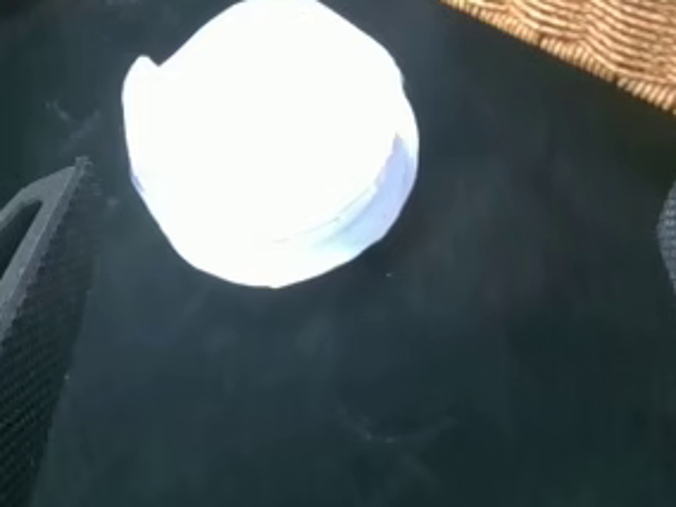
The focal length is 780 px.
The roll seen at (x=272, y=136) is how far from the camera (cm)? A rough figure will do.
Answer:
27 centimeters
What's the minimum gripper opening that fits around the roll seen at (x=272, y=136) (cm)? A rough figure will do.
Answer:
10 centimeters
